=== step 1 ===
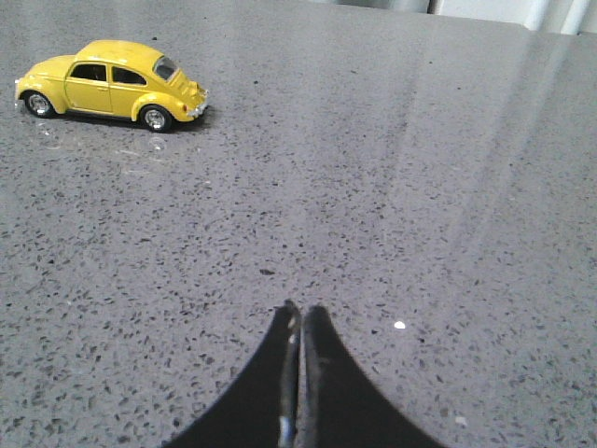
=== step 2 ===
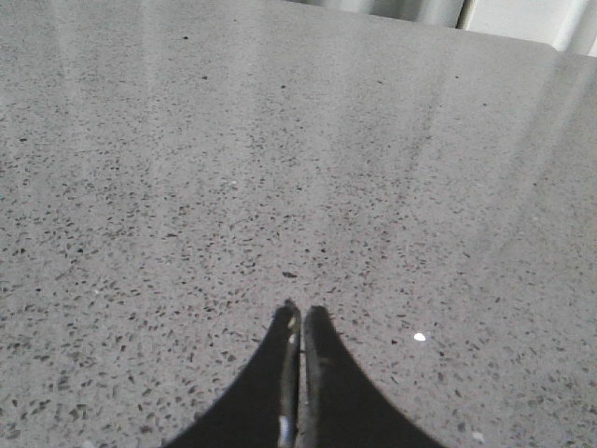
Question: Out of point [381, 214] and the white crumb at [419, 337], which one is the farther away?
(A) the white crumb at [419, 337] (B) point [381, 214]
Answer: (B) point [381, 214]

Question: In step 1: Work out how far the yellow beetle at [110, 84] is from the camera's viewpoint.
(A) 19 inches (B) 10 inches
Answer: (B) 10 inches

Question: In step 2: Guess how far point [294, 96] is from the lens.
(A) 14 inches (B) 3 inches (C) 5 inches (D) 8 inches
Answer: (A) 14 inches

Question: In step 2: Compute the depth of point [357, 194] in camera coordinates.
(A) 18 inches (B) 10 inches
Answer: (B) 10 inches

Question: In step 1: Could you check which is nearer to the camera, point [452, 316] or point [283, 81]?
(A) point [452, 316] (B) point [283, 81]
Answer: (A) point [452, 316]

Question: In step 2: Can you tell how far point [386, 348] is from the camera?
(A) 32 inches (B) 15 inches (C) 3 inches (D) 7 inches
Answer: (D) 7 inches

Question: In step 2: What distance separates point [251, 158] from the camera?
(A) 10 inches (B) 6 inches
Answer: (A) 10 inches

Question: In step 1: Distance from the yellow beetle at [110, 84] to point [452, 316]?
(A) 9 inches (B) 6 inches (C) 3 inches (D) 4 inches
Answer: (A) 9 inches

